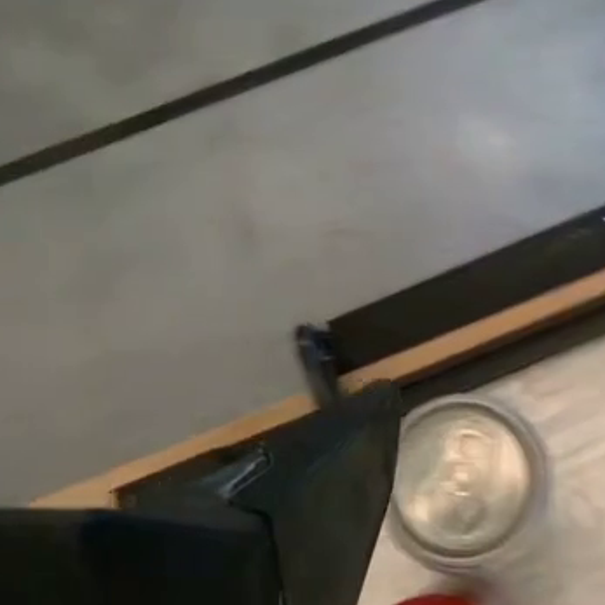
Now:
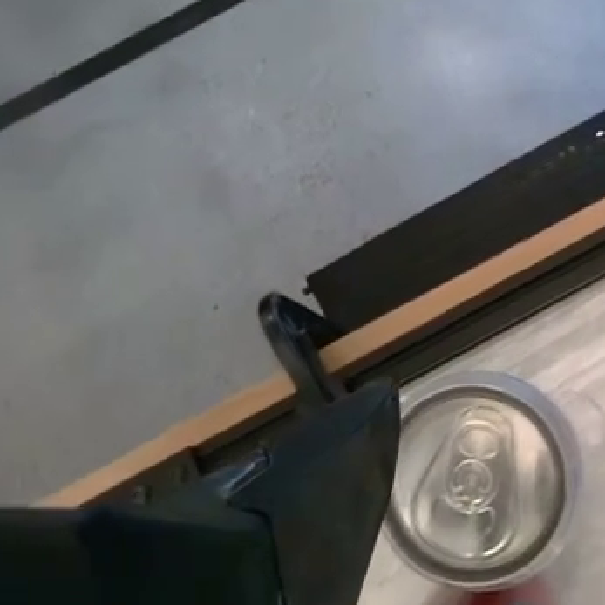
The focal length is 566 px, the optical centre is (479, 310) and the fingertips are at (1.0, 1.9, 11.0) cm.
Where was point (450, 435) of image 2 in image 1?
[445, 440]
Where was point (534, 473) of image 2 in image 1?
[513, 476]
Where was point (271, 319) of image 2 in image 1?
[304, 344]
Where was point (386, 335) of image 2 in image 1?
[398, 370]
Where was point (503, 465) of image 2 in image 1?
[487, 467]
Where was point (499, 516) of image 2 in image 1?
[480, 507]
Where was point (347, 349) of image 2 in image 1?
[364, 377]
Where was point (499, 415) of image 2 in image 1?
[488, 428]
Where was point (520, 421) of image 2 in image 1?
[503, 433]
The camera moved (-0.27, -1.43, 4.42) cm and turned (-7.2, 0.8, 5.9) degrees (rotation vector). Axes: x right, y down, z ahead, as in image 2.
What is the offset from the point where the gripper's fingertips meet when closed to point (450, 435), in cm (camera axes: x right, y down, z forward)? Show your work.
Match in image 1: (445, 440)
Lens distortion: small
With the camera's turn undone = (445, 440) rotated by (7.2, -0.8, -5.9) degrees = (448, 370)
Shift in y = 370 - 435 = -65 px
Pixels from centre = 370 - 310 = 60 px
Depth = (focal length × move down - pixels from centre × move ahead) / shift = (566 × (-1.43) - 60 × 4.42) / (-65) = (-809.38 - 265.2) / (-65) = -1074.58 / (-65) = 16.5 cm
Right of the camera = (x - centre x) × depth / focal length = (450 - 479) × 16.5 / 566 = -0.8 cm
Down from the camera = (y - centre y) × depth / focal length = (435 - 310) × 16.5 / 566 = 3.6 cm
Offset = (right, down, depth) - fingertips = (-0.8, 3.6, 16.5) - (1.0, 1.9, 11.0) = (-1.8, 1.7, 5.5) cm
If I closed now, would that point be between the fingertips? no
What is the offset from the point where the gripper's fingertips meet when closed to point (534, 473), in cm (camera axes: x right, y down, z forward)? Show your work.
Match in image 1: (513, 476)
Lens distortion: small
With the camera's turn undone = (513, 476) rotated by (7.2, -0.8, -5.9) degrees = (517, 397)
Shift in y = 397 - 473 = -76 px
Pixels from centre = 397 - 310 = 87 px
Depth = (focal length × move down - pixels from centre × move ahead) / shift = (566 × (-1.43) - 87 × 4.42) / (-76) = (-809.38 - 384.54) / (-76) = -1193.92 / (-76) = 15.7 cm
Right of the camera = (x - centre x) × depth / focal length = (534 - 479) × 15.7 / 566 = 1.5 cm
Down from the camera = (y - centre y) × depth / focal length = (473 - 310) × 15.7 / 566 = 4.5 cm
Offset = (right, down, depth) - fingertips = (1.5, 4.5, 15.7) - (1.0, 1.9, 11.0) = (0.5, 2.6, 4.7) cm
If I closed now, would that point be between the fingertips? no
